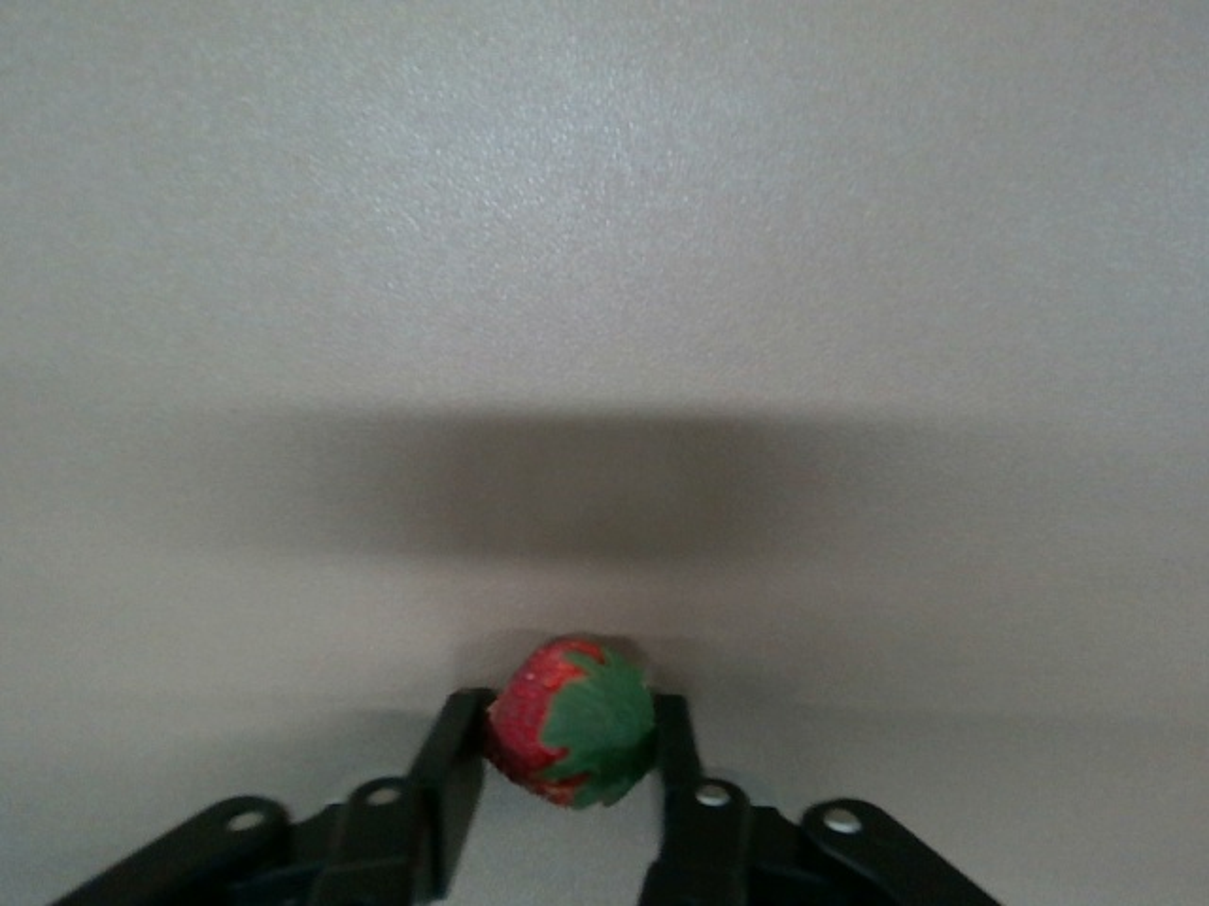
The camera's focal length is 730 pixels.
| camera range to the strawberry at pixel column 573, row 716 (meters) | 0.14 |
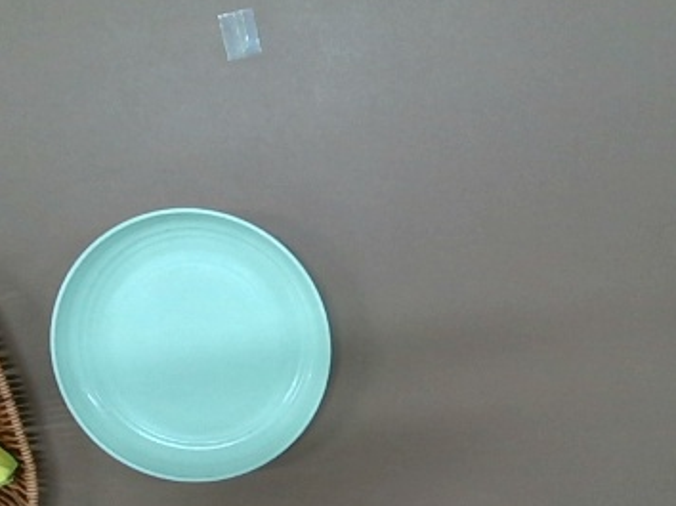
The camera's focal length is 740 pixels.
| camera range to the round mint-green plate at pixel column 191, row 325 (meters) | 0.54 |
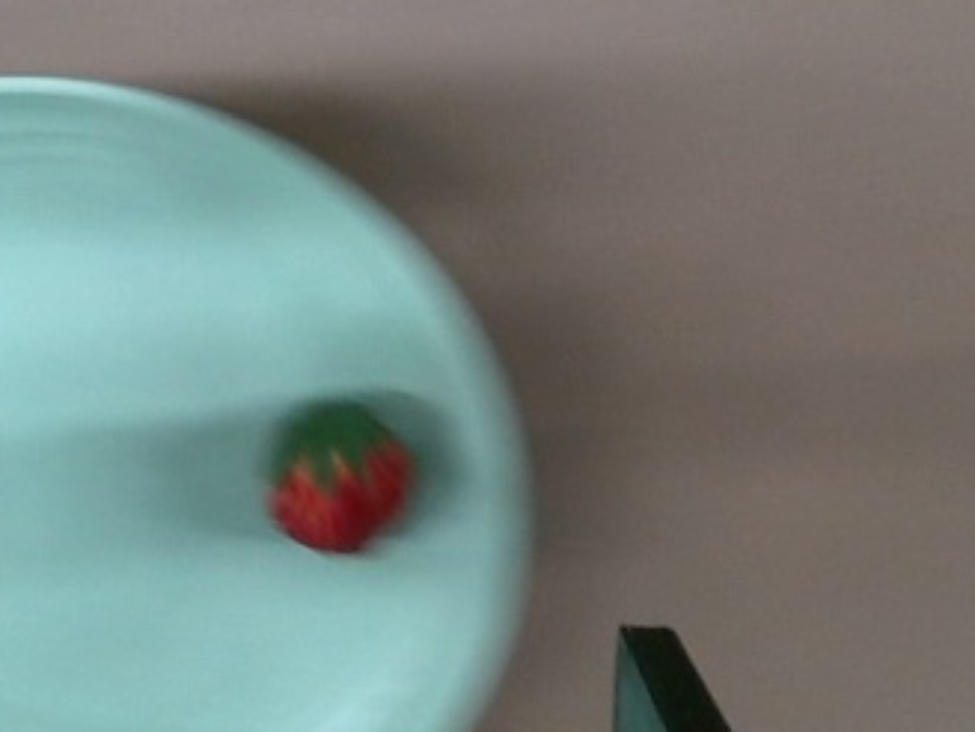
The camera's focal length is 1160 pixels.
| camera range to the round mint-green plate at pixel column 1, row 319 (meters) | 0.26 |
